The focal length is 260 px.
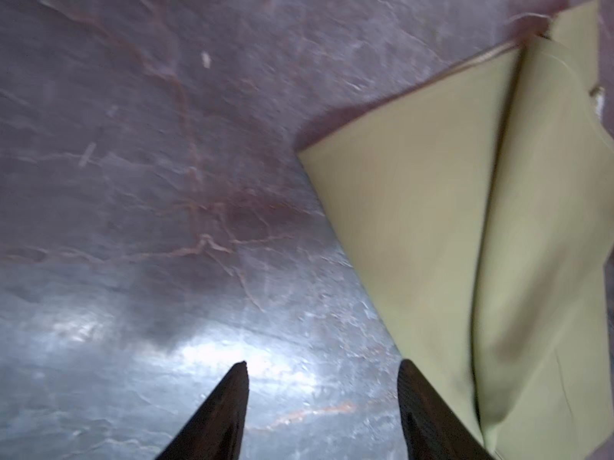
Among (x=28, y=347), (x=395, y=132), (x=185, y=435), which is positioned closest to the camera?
(x=185, y=435)

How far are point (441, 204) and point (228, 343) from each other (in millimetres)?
149

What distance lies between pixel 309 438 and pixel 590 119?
0.880 feet

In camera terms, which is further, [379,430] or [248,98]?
[379,430]

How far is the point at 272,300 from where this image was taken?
13.7 centimetres

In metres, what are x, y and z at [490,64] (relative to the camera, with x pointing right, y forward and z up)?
(0.124, 0.166, 0.104)

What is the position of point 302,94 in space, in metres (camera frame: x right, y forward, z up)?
(-0.002, 0.128, 0.062)

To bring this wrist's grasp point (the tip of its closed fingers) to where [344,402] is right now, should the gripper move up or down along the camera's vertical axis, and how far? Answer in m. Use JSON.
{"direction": "down", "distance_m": 0.052}

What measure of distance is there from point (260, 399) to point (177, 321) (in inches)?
2.40

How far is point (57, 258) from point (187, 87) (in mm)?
79

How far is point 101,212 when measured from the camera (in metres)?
0.107

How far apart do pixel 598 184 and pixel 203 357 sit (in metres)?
0.286

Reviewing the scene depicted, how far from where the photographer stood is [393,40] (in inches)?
5.54

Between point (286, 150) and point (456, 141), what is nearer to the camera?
point (286, 150)

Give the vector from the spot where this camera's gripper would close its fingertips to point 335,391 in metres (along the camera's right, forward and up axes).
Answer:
(0.013, 0.066, -0.044)

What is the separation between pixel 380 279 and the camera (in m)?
0.160

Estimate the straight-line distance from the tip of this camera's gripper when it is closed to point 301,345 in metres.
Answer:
0.054

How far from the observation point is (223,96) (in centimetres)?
11.6

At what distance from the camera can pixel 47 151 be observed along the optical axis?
0.099 m

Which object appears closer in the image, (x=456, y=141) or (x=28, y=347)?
(x=28, y=347)

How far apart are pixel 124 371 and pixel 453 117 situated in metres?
0.217

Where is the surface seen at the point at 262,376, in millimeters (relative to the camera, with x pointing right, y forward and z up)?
(-23, 141, -73)

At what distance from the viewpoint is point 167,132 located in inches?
4.36

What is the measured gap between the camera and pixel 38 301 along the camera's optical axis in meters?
0.104

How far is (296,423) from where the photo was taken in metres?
0.153

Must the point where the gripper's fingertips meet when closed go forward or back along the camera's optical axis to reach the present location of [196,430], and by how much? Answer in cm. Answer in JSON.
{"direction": "back", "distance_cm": 2.7}

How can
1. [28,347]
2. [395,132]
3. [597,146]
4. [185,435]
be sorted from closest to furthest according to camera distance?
[185,435]
[28,347]
[395,132]
[597,146]
